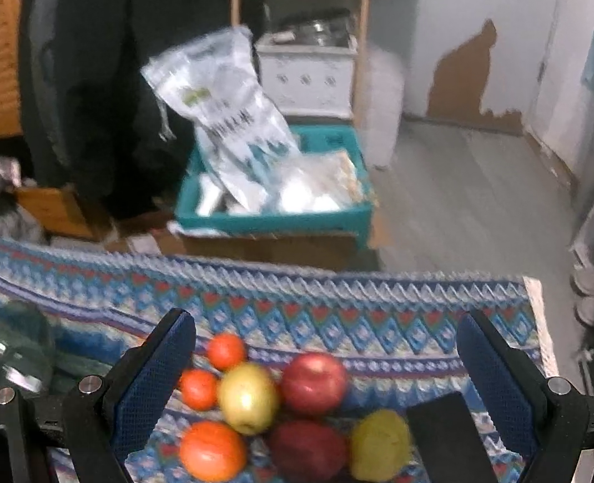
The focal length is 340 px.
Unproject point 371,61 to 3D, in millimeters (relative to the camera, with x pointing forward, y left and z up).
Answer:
(970, -229, 572)

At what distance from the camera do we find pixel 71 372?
1.162ft

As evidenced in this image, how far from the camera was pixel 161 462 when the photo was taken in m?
0.299

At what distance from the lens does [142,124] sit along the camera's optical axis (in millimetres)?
669

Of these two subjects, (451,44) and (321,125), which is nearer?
(321,125)

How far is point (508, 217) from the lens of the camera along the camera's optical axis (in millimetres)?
1089

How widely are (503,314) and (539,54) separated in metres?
1.576

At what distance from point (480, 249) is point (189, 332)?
42.42 inches

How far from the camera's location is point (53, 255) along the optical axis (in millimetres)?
489

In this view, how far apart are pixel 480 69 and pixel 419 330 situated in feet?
4.919

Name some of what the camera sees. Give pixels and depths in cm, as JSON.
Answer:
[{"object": "black phone", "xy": [453, 459], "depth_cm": 28.4}, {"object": "yellow apple", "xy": [249, 397], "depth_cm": 30.4}, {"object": "yellow-green pear", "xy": [379, 446], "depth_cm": 26.9}, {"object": "patterned tablecloth", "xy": [342, 307], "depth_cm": 42.5}]

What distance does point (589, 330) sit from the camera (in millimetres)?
733

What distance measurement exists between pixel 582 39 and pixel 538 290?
143.9cm

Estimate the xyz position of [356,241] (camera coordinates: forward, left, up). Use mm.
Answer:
(635, -110, 0)

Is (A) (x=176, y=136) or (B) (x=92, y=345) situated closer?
(B) (x=92, y=345)

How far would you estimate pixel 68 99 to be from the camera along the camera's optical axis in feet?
1.680

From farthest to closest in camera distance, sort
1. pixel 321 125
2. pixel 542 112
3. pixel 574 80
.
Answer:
pixel 542 112 > pixel 574 80 > pixel 321 125

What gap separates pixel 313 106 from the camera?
0.759m
